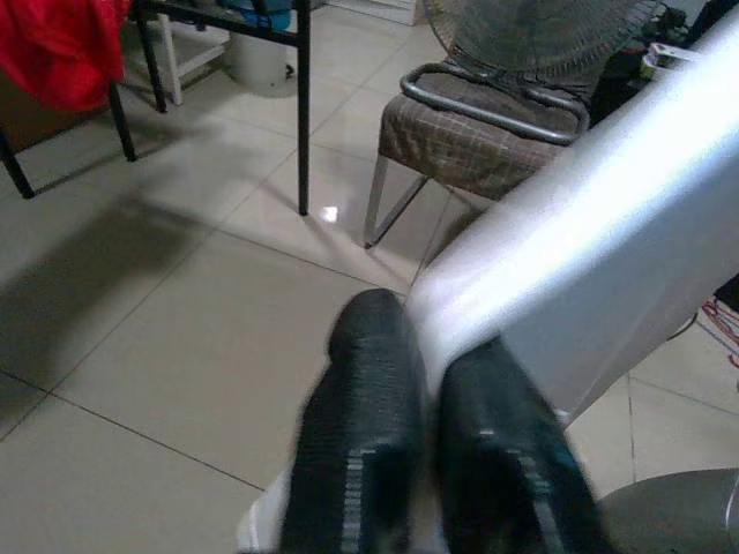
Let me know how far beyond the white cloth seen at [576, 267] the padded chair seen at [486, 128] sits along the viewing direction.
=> 92.1 centimetres.
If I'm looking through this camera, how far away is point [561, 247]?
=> 7.8 centimetres.
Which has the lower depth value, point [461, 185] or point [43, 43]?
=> Point [43, 43].
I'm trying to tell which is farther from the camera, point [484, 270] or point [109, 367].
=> Point [109, 367].
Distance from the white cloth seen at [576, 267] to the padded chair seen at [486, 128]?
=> 99.3 centimetres.
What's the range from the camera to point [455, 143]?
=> 100.5 centimetres.
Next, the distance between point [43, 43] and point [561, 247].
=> 52.3 centimetres.
